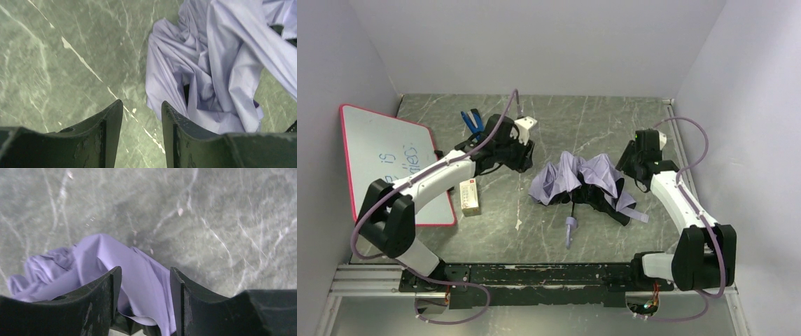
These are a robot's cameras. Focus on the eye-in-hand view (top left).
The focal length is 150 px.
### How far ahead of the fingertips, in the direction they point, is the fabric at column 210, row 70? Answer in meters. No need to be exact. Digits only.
0.07

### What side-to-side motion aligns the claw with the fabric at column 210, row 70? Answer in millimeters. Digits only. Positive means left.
-92

